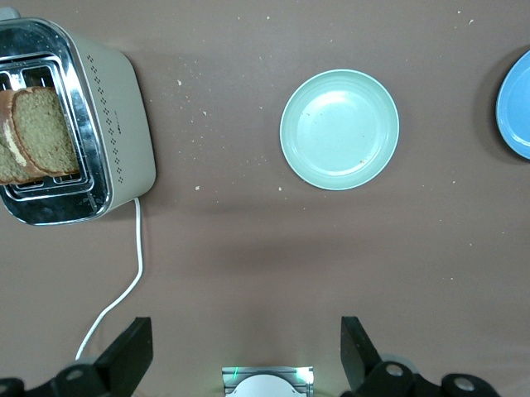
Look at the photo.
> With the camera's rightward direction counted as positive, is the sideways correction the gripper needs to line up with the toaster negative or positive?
negative
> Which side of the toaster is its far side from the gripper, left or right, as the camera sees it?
left
